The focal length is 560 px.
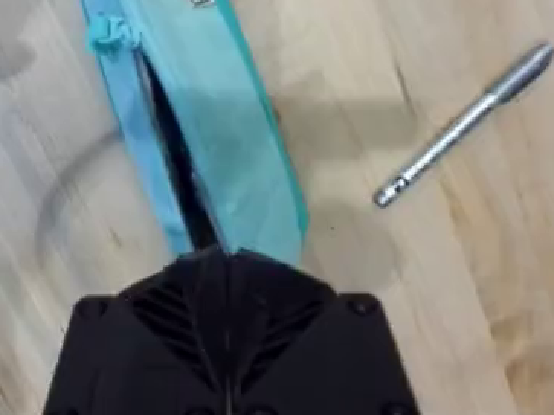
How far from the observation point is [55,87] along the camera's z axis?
0.341 m

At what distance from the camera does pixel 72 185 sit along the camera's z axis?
1.162 ft

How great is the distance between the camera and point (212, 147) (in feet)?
0.898

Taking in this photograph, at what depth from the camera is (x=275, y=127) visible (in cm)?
32.8

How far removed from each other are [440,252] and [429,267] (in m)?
0.013

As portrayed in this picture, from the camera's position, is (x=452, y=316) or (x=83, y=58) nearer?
(x=83, y=58)

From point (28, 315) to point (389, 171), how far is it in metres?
0.263

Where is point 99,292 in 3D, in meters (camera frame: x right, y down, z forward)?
(-0.121, 0.058, 0.370)

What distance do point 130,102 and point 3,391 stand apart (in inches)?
9.39

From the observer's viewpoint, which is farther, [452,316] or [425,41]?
[452,316]

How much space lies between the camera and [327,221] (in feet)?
1.243

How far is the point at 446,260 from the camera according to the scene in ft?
1.292

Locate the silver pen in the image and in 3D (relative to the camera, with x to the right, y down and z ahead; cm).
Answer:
(466, 124), at (11.8, -5.2, 36.8)

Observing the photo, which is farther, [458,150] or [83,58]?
[458,150]

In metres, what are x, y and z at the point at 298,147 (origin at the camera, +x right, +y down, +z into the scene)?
(0.013, -0.039, 0.367)

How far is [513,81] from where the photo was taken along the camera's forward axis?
1.201ft

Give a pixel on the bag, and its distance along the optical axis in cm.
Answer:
[217,127], 27.6 cm

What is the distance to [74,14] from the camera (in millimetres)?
335
